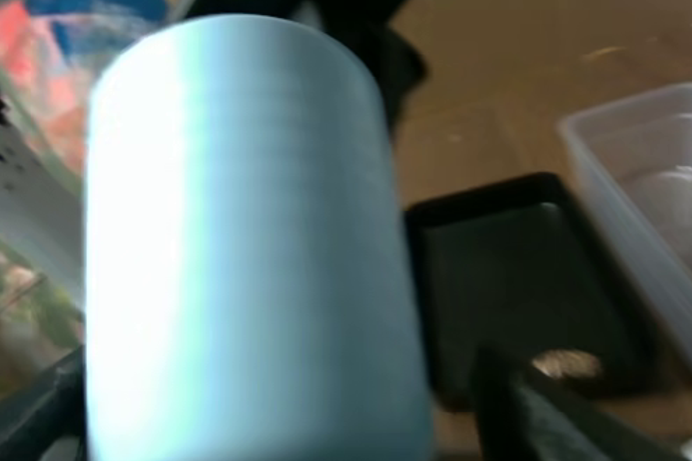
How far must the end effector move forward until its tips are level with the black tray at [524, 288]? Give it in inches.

12

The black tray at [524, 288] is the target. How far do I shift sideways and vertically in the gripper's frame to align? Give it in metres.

right: 0.23, down: 0.19

